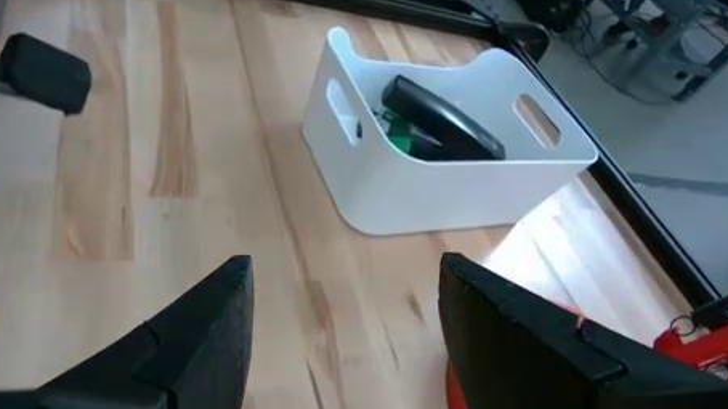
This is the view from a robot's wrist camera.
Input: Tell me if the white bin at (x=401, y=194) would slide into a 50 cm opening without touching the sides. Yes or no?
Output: Yes
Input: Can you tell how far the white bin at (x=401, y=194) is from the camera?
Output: 0.334 m
